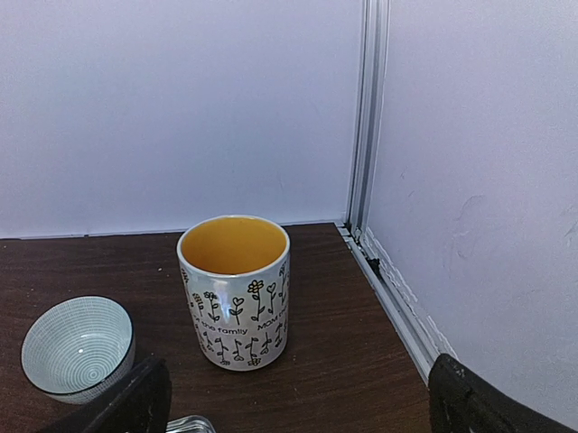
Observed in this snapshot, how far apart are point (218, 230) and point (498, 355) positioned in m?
0.292

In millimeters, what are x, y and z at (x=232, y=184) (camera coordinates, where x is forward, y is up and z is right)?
(482, 48, -97)

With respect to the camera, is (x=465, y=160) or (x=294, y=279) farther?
(x=294, y=279)

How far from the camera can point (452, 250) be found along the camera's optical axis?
12.06 inches

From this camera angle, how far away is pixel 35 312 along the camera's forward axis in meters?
0.277

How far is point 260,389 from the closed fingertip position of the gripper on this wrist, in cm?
17.9

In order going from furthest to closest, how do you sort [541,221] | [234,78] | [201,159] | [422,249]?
[201,159] > [234,78] > [422,249] > [541,221]

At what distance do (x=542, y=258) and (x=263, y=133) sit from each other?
0.396 m

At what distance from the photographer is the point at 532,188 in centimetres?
19.6

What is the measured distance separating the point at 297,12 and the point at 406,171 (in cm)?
27.9

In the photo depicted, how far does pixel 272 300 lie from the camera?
0.731 feet

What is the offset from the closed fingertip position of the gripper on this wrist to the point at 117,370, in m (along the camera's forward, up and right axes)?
(0.089, -0.061, -0.132)

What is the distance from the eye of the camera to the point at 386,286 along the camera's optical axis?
16.86 inches

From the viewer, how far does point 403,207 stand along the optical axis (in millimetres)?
407

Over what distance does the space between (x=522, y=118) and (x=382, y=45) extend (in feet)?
0.876

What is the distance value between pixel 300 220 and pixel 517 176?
37.2cm

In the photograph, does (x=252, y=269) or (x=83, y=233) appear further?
(x=83, y=233)

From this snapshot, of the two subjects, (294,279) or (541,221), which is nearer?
(541,221)

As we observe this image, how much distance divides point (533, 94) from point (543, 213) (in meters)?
0.096

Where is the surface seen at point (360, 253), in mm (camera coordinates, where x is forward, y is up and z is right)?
(446, -58, 100)

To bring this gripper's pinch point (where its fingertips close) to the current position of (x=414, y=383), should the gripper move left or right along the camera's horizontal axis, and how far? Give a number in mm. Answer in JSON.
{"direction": "right", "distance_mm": 111}

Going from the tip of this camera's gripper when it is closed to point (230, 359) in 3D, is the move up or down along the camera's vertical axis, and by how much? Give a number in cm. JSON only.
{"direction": "down", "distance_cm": 6.9}

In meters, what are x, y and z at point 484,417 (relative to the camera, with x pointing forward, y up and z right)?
(0.055, -0.051, 0.048)

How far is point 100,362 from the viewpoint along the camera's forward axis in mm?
225

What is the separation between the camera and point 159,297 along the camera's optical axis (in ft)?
1.101

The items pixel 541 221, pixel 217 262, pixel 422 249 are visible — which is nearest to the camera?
pixel 541 221

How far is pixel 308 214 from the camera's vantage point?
0.532 meters
